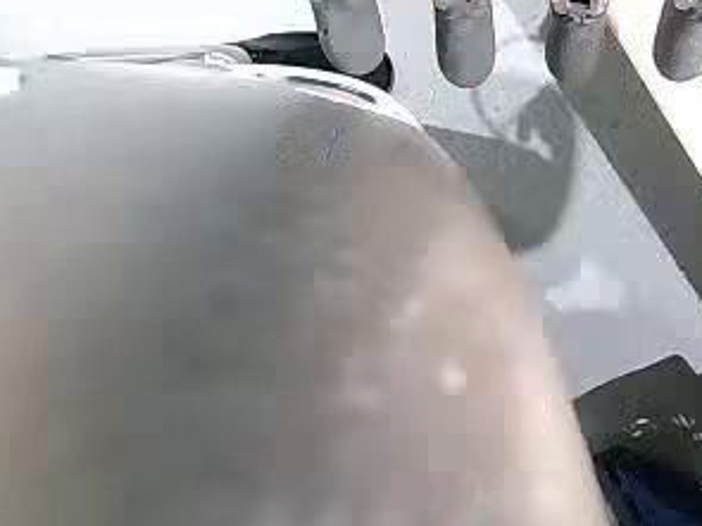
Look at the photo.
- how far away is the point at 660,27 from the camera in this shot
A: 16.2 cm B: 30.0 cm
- A
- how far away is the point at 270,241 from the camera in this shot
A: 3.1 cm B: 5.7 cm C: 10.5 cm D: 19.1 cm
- D
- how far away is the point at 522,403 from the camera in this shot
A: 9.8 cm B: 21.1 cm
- A
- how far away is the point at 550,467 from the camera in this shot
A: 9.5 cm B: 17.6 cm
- A
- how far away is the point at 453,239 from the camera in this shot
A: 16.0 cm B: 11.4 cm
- B
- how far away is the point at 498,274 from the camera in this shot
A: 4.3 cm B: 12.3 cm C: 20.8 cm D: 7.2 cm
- B
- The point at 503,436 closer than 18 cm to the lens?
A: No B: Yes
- B
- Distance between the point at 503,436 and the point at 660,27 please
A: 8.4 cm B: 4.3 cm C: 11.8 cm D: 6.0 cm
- C
